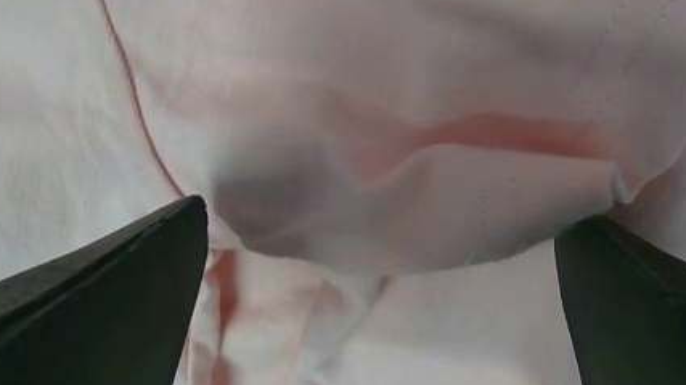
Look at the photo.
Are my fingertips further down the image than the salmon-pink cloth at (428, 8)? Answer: Yes.
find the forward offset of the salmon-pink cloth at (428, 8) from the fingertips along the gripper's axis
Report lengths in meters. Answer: 0.022 meters.
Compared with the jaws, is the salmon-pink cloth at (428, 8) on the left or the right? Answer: I'm going with right.
